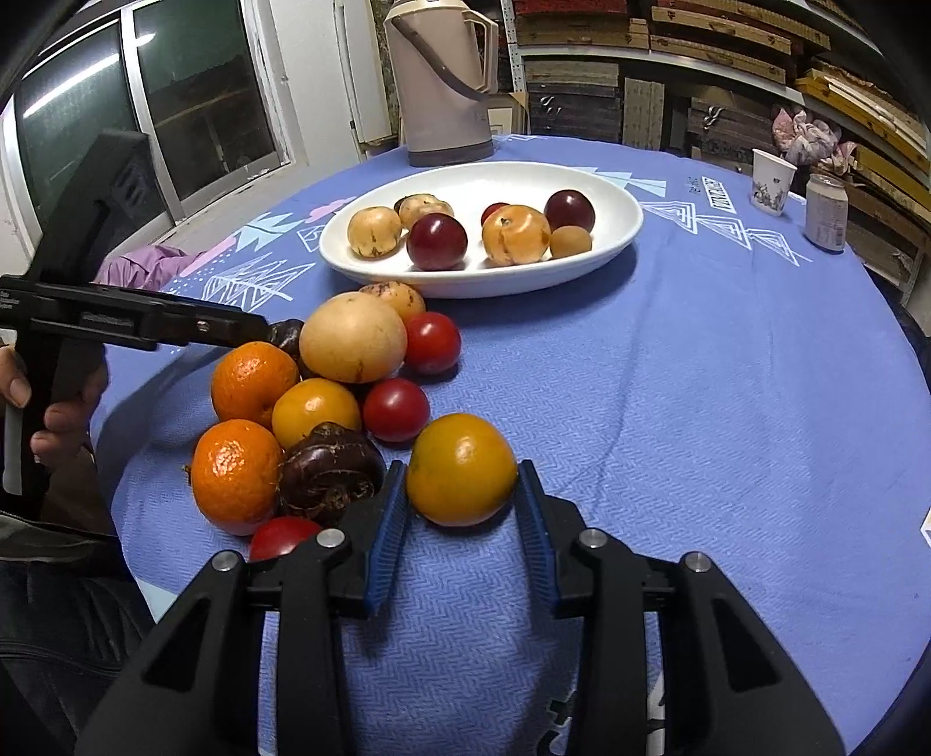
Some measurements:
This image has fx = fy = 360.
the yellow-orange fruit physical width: 0.034 m
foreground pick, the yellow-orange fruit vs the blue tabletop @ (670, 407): The yellow-orange fruit
